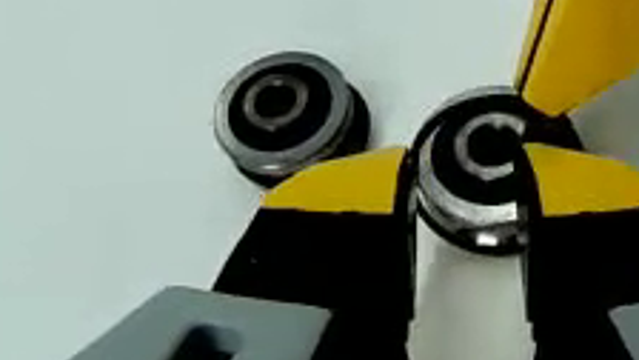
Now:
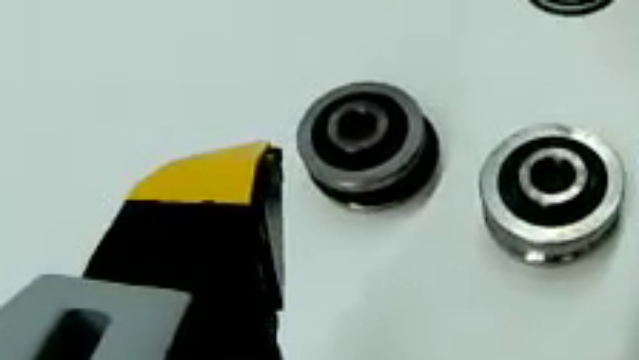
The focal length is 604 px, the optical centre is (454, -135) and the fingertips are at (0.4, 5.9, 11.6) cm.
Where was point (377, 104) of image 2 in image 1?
[297, 76]
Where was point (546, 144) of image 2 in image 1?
[484, 108]
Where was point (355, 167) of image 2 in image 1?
[274, 147]
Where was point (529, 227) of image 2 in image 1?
[469, 206]
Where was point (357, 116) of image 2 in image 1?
[275, 90]
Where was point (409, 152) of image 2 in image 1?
[333, 127]
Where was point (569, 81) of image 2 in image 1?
[508, 39]
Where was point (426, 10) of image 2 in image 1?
out of view
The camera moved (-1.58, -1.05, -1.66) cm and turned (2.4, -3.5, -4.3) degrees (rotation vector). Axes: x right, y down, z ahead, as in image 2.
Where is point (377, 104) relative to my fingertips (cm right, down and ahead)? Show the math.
In image 1: (297, 76)
Lens distortion: too large to triangulate
Depth ≈ 18.2 cm
Right of the camera ≈ -2.4 cm
Down from the camera ≈ 7.7 cm
From the fingertips = (right, down, depth) - fingertips = (-2.4, 7.7, 18.2) - (0.4, 5.9, 11.6) = (-2.8, 1.8, 6.6) cm
Is that point where the fingertips would close? no
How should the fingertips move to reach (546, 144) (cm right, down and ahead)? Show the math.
In image 1: (484, 108)
Lens distortion: too large to triangulate
Depth ≈ 16.2 cm
Right of the camera ≈ 2.7 cm
Down from the camera ≈ 8.2 cm
From the fingertips = (right, down, depth) - fingertips = (2.7, 8.2, 16.2) - (0.4, 5.9, 11.6) = (2.3, 2.3, 4.6) cm
Is that point where the fingertips would close? no
